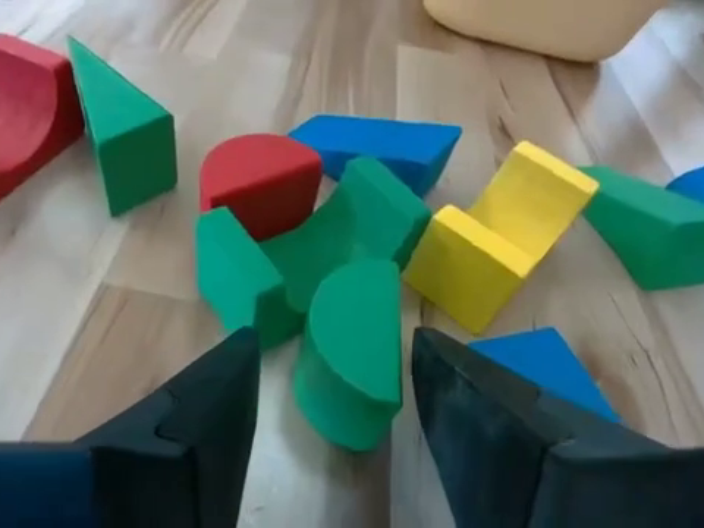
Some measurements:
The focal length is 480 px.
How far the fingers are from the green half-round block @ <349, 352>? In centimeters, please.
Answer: It's 0.9 centimeters.
